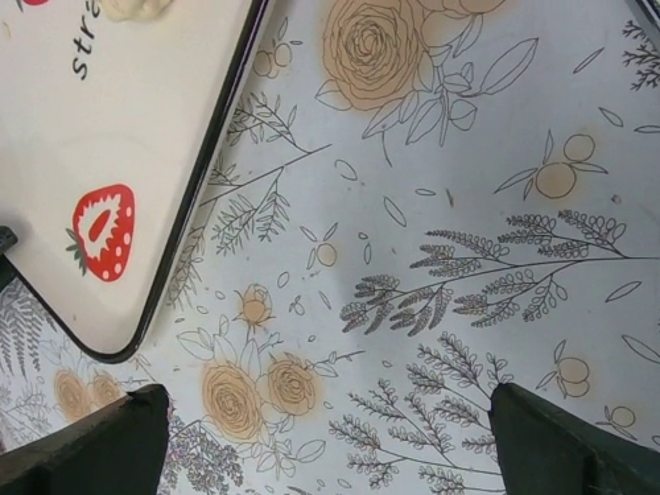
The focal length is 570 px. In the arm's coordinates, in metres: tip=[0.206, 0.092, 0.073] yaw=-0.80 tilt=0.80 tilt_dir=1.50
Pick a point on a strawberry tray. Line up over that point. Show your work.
Strawberry tray: pixel (61, 106)
Where the gripper would land: (441, 325)
Offset right in the image ≈ -0.210 m
Offset up in the image ≈ 0.080 m
Image right, in the arm's axes = (cos(yaw), sin(yaw)) = (cos(-0.80), sin(-0.80)) = (0.697, -0.717)
Image up, in the arm's axes = (-sin(yaw), cos(yaw)) = (0.717, 0.697)
Move = offset right × image right + offset up × image up = -0.210 × (0.697, -0.717) + 0.080 × (0.717, 0.697) = (-0.089, 0.206) m
New position = tip + move = (0.206, 0.092) + (-0.089, 0.206) = (0.117, 0.298) m
Length of the move = √((-0.089)² + 0.206²) = 0.224 m
Already lined up (within 0.02 m)? 0.224 ≥ 0.02, so no
